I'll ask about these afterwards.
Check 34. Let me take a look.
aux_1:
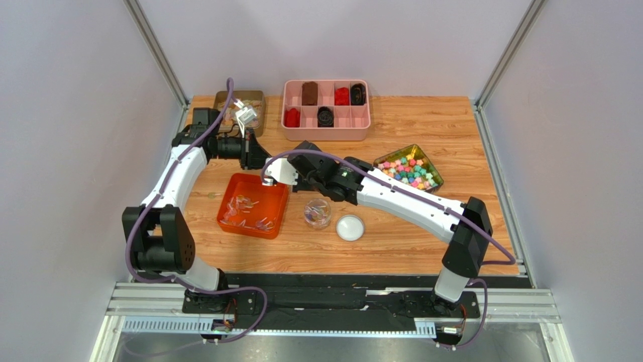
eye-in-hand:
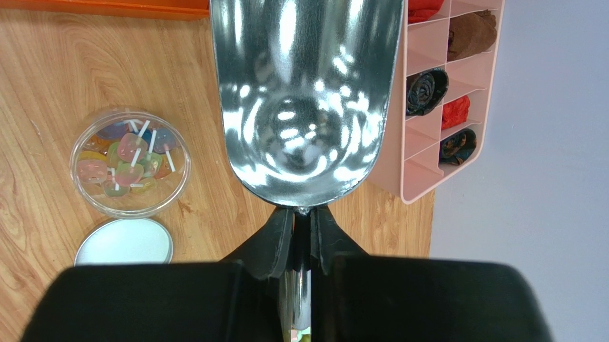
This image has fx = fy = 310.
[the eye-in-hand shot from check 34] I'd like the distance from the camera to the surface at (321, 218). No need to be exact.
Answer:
111 mm
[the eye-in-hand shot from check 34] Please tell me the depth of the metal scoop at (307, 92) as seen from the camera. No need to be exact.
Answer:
104 mm
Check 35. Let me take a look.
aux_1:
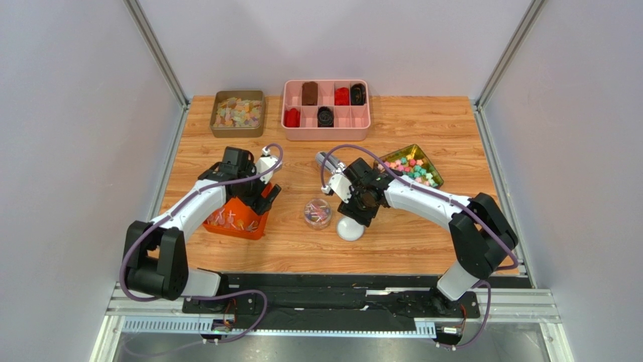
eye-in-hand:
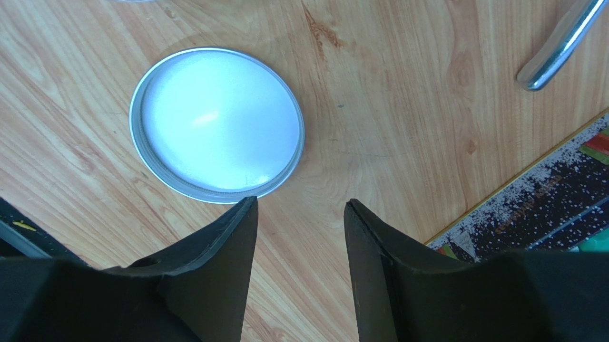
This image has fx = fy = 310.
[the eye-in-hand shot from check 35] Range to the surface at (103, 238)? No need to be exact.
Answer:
198 mm
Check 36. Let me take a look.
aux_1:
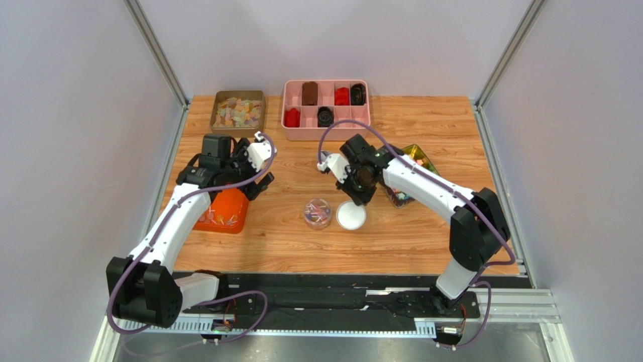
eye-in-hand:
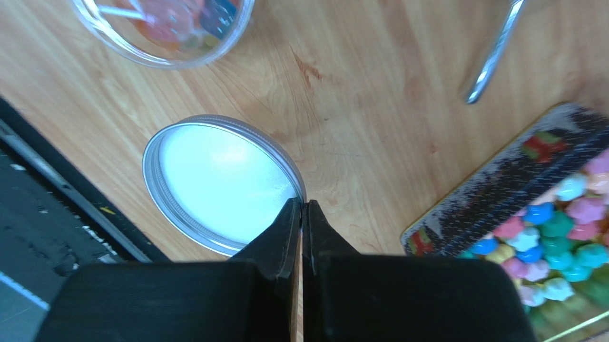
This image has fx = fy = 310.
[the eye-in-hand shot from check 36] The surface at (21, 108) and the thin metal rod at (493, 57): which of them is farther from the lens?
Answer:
The surface at (21, 108)
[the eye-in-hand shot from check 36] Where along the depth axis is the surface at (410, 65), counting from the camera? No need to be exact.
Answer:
205 mm
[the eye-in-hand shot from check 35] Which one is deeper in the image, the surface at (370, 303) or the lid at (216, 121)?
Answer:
The lid at (216, 121)
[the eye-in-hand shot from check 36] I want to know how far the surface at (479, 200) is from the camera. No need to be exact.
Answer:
225 mm
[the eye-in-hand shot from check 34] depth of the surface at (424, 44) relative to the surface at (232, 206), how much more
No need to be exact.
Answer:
72 mm
